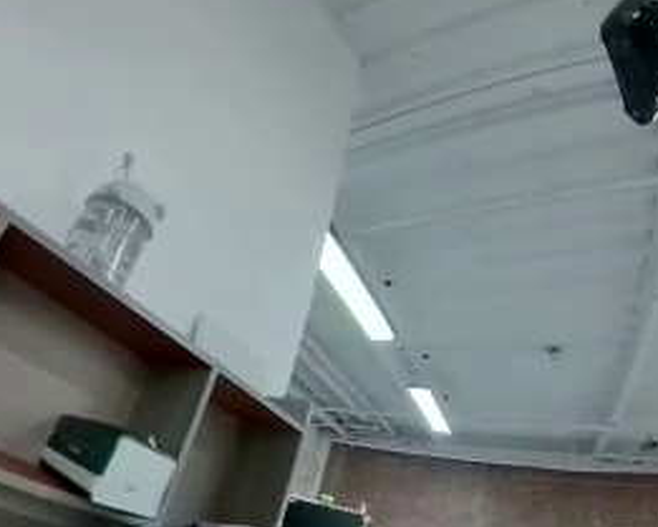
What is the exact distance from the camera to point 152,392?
47.7cm

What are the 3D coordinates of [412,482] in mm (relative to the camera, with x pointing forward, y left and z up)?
(5134, -1372, -3046)

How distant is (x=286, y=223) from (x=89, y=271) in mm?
627

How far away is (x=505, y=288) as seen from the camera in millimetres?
2847

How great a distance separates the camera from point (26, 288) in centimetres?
36.4

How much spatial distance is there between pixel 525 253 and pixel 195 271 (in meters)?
2.430

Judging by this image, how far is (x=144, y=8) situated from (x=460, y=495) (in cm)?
592.8

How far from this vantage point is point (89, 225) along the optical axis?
0.379 metres

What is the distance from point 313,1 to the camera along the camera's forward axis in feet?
4.870

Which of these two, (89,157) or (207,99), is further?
(207,99)

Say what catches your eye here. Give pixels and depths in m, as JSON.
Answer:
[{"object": "pack", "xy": [117, 455], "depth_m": 0.285}]

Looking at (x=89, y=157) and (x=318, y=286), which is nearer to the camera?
(x=89, y=157)

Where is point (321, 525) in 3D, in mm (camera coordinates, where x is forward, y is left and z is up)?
(2336, -60, -1806)

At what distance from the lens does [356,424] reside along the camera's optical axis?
5.504m

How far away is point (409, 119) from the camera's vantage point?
6.577 feet

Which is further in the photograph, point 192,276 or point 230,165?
point 230,165

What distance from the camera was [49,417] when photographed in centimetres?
35.3

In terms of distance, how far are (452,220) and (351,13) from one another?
1307 millimetres
